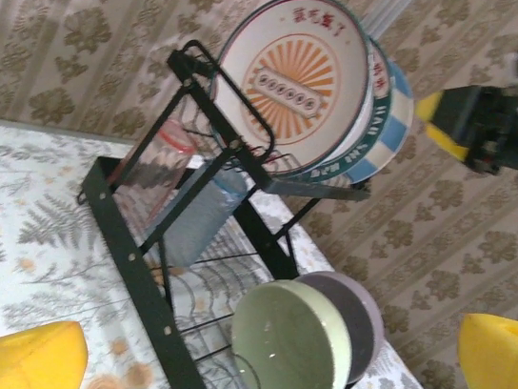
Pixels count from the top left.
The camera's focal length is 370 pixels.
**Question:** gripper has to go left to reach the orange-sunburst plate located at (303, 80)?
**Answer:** No.

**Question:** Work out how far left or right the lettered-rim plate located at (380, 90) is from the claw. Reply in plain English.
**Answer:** Relative to the jaws, the side-to-side position of the lettered-rim plate located at (380, 90) is 12.9 centimeters to the right.

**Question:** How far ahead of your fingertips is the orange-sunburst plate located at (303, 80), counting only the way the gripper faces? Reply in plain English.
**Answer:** Only counting the approach direction, the orange-sunburst plate located at (303, 80) is forward of the fingertip plane by 34.8 centimeters.

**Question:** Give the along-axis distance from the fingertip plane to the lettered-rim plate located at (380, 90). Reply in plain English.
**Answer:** In the pointing direction, the distance still to close between the jaws and the lettered-rim plate located at (380, 90) is 35.8 centimeters.

